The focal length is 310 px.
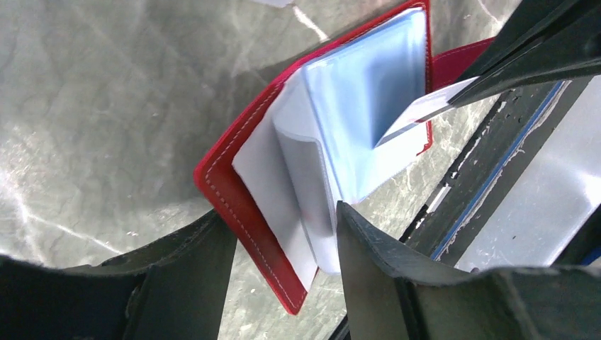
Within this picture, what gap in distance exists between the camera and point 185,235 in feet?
0.316

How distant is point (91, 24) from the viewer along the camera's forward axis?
0.102m

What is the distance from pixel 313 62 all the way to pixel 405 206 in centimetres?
15.3

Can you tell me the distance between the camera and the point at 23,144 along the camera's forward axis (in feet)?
0.350

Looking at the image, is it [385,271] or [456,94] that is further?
[456,94]

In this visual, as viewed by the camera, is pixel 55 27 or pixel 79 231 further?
pixel 79 231

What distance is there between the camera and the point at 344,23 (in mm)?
149

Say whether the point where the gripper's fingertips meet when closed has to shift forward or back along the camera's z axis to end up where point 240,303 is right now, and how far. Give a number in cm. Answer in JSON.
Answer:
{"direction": "forward", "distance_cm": 5.0}

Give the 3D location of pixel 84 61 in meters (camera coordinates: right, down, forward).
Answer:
(-0.075, -0.038, 0.105)

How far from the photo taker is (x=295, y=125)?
0.489ft

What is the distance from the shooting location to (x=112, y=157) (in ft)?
0.403

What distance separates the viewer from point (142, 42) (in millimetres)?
111

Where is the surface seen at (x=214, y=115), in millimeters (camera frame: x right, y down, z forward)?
(-38, -25, 137)

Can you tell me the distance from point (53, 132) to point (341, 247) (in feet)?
0.388

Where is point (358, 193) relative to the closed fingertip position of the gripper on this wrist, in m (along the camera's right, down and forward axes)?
(0.043, -0.004, 0.044)

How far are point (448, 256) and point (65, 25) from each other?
0.354 metres

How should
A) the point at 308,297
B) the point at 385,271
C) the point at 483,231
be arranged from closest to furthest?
the point at 385,271, the point at 308,297, the point at 483,231

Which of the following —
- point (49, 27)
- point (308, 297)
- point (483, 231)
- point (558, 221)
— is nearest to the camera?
point (49, 27)

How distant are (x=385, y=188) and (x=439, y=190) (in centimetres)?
7.1

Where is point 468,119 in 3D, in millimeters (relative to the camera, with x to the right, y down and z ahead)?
(132, -41, 239)

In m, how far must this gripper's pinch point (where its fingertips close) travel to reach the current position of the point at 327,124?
0.049

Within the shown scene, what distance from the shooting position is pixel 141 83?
0.117 m

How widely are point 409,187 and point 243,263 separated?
0.138 metres

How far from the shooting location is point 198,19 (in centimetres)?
11.7

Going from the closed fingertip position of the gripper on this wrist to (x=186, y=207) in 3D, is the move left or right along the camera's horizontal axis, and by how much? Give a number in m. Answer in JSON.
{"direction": "left", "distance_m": 0.049}

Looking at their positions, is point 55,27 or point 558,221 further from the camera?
point 558,221

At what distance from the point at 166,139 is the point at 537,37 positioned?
0.158m
